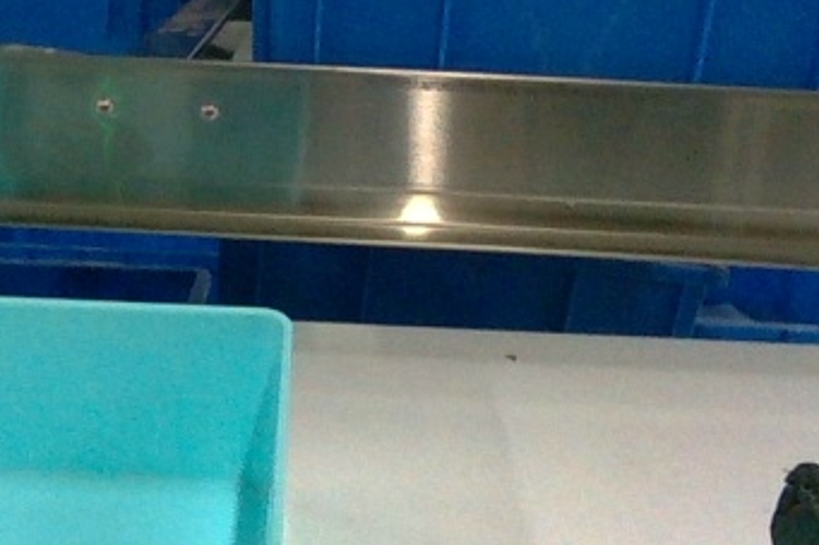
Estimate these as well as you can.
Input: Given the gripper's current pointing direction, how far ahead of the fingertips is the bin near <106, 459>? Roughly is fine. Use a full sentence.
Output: The axial distance from the jaws to the bin near <106, 459> is 28 cm.
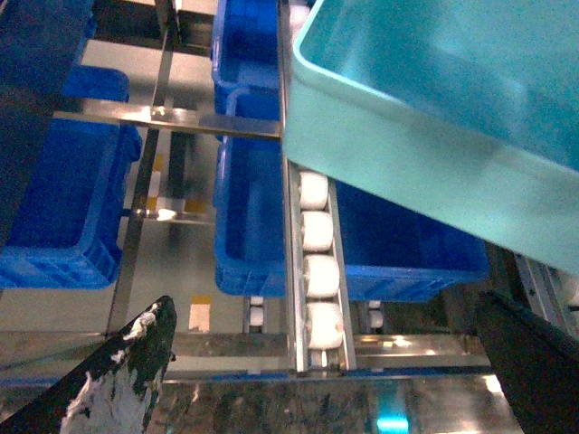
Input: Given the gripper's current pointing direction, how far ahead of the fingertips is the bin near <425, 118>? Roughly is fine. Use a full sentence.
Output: The axial distance from the jaws to the bin near <425, 118> is 12 cm.
